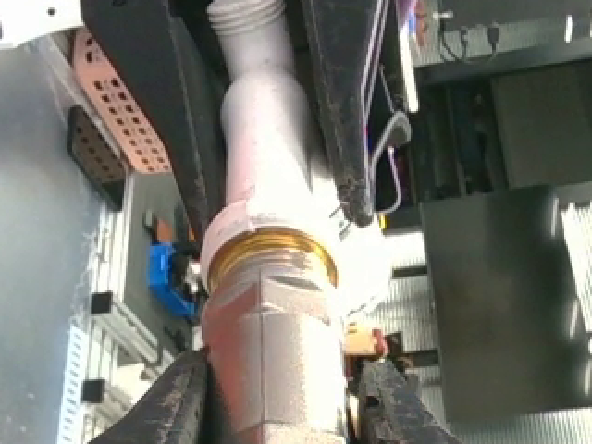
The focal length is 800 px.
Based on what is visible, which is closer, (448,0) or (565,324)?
(448,0)

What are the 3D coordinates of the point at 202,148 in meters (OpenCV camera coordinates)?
(-0.021, -0.016, 0.177)

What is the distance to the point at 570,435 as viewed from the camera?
3.747 meters

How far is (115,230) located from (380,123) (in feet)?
2.877

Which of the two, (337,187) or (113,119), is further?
(113,119)

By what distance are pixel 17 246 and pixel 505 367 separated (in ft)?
10.912

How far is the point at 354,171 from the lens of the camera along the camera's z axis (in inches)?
6.64

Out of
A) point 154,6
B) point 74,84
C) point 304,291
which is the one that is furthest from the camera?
point 74,84

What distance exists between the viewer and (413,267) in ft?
13.612

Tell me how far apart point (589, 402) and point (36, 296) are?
3345 millimetres

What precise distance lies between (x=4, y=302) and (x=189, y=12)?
0.635 m

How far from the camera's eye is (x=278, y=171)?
162 millimetres

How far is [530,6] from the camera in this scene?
1.043 metres

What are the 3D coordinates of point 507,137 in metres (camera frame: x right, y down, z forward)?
(1.211, -0.475, 4.628)

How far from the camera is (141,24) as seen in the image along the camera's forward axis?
191 mm

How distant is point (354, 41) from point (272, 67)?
0.072ft

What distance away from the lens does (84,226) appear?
0.976m

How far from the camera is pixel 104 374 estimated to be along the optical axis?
0.959m

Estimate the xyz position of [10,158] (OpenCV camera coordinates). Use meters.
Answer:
(-0.295, -0.065, 0.827)

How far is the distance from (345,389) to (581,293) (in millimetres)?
4220

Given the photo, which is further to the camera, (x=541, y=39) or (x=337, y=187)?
(x=541, y=39)

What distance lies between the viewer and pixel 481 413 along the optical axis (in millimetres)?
3725

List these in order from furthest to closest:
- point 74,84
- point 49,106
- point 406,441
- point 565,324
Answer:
point 565,324 → point 74,84 → point 49,106 → point 406,441
